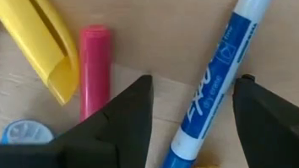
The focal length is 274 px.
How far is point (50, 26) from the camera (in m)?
0.101
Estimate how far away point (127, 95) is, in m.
0.085
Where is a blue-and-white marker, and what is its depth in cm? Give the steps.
Pixel: (226, 73)
Edges: (211, 59), (236, 71)
Size in pixels = sqrt((236 - 211)^2 + (71 - 59)^2) = 28 px
True size ≈ 1.0 cm
Depth = focal length * true size / size in pixels = 274 * 1.0 / 28 = 9.8 cm
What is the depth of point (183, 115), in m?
0.117
